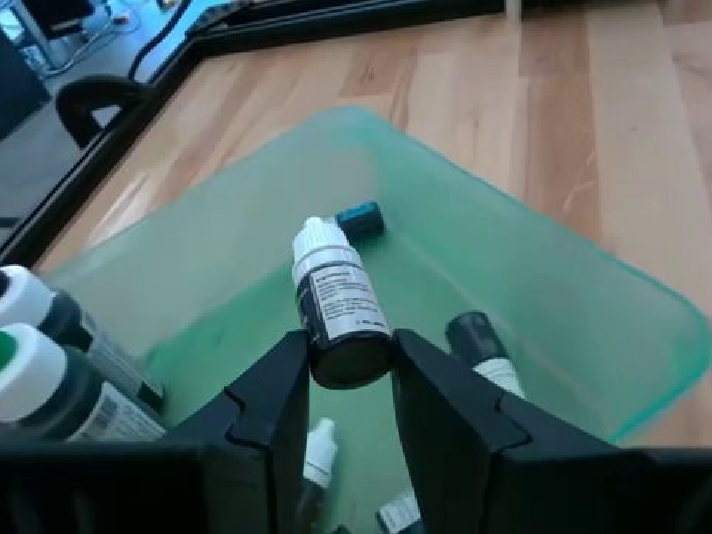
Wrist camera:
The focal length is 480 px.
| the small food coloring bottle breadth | 1.7 cm |
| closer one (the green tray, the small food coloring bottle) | the small food coloring bottle |
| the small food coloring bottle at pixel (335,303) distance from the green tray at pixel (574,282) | 9.7 cm |
